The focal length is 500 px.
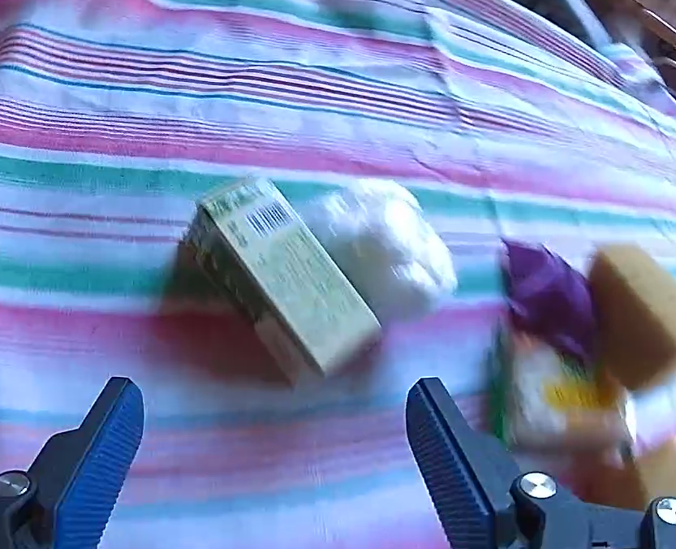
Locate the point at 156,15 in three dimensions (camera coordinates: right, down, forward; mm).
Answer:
(-96, -141, 231)

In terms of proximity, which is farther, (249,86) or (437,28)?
(437,28)

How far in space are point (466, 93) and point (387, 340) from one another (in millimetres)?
193

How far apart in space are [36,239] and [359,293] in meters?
0.122

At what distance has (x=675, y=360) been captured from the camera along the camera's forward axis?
18.7cm

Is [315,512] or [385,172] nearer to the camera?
[315,512]

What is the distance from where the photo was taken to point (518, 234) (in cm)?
27.5

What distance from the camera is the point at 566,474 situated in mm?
217

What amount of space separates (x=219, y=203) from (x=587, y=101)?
1.258ft

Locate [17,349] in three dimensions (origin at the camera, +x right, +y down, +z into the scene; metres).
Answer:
(-0.106, 0.027, 0.140)

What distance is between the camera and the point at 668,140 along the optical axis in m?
0.469

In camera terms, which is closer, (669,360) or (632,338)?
(669,360)

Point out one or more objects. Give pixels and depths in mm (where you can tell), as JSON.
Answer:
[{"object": "crinkly purple wrapper", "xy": [544, 294], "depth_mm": 217}, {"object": "soft white wad", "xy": [392, 245], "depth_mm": 185}, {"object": "striped tablecloth", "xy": [140, 106], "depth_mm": 204}, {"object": "clear snack packet", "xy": [553, 398]}, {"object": "pale green carton", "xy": [286, 278], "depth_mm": 165}, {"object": "spongy yellow block", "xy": [652, 317], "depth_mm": 201}]

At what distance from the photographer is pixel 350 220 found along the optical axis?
7.50 inches

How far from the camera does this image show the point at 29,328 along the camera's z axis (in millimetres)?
146

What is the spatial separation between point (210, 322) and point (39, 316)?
6.3 centimetres

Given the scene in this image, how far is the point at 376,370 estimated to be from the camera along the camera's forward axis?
0.658ft

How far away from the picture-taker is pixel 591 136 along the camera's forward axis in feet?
1.222
